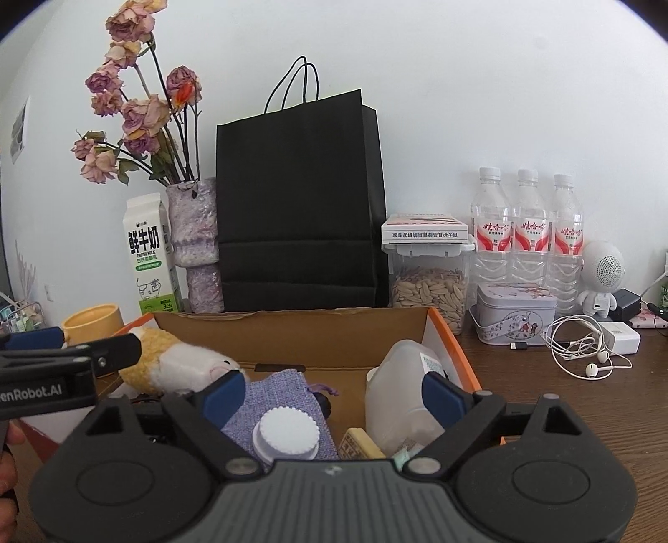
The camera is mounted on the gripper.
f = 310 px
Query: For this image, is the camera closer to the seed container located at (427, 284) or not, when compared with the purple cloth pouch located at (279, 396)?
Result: No.
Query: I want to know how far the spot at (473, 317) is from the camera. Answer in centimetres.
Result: 39.0 cm.
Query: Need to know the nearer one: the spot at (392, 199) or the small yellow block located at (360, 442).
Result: The small yellow block located at (360, 442).
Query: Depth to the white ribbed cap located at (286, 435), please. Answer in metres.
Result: 0.166 m.
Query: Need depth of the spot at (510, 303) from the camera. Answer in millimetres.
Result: 334 mm.
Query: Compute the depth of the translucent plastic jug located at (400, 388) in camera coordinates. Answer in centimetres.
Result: 19.0 cm.
